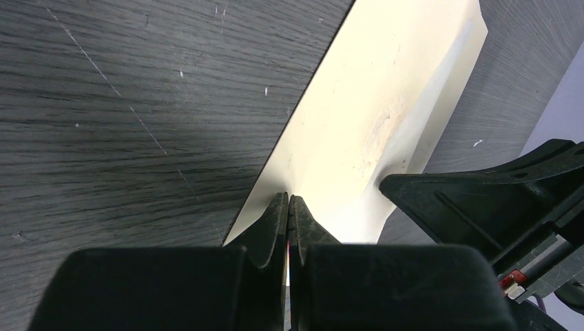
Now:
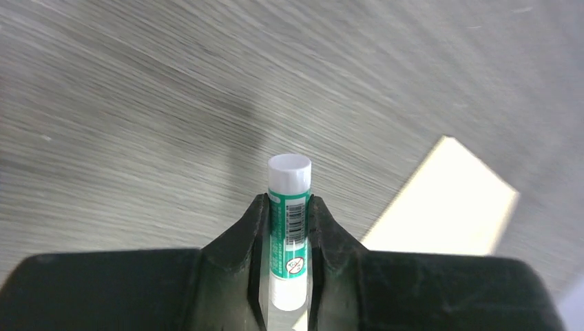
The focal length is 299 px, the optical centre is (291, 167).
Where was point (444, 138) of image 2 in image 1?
out of view
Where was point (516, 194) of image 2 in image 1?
out of view
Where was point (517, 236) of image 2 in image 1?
[498, 54]
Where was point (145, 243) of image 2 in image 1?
out of view
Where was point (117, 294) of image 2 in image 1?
on the gripper
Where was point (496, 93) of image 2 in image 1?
out of view
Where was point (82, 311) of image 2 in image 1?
on the gripper
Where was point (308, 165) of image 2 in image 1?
out of view
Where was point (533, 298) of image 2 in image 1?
on the gripper
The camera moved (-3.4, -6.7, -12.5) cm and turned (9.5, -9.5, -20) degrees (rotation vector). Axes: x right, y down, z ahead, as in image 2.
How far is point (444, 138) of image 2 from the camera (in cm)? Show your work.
Same point in image 1: out of view, so can't triangulate
Estimated depth ~ 22.8 cm
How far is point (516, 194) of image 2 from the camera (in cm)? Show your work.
Same point in image 1: out of view, so can't triangulate
Estimated depth ~ 30.9 cm
